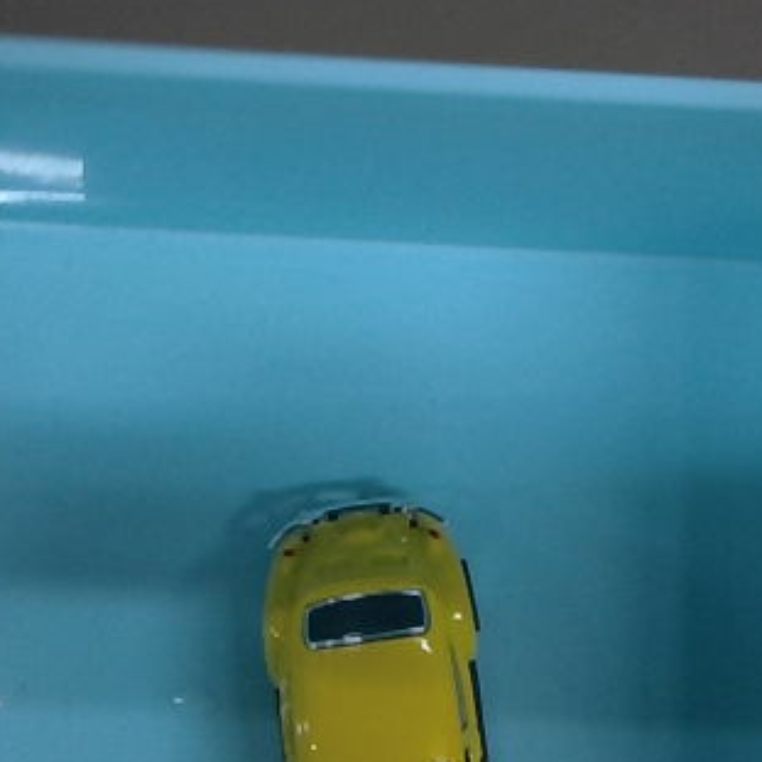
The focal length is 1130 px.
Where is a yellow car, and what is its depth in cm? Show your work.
Pixel: (373, 623)
Edges: (280, 715), (479, 691)
Apparent size = sqrt((479 - 280)**2 + (715 - 691)**2) = 200 px
Actual size ~ 4.5 cm
Depth = focal length * actual size / apparent size = 1130 * 4.5 / 200 = 25.4 cm
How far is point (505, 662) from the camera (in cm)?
29.4
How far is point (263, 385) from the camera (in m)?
0.30
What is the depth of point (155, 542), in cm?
29.2
